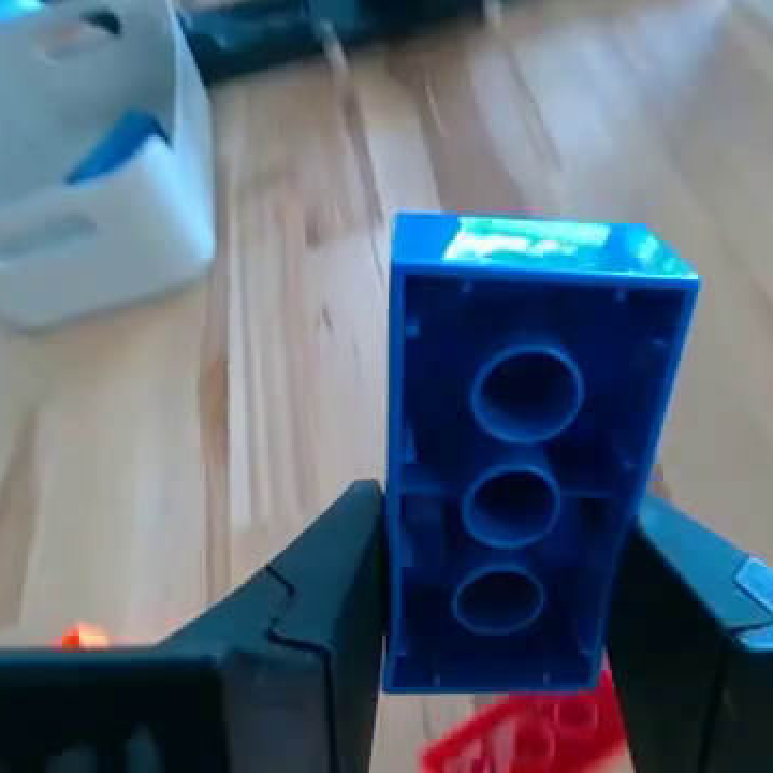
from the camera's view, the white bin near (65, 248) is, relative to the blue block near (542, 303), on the left.
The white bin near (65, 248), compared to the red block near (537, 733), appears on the left side in the image.
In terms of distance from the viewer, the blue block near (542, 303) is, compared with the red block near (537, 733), closer.
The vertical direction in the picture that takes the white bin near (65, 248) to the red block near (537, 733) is down.
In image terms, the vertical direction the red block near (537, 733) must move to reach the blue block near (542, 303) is up.
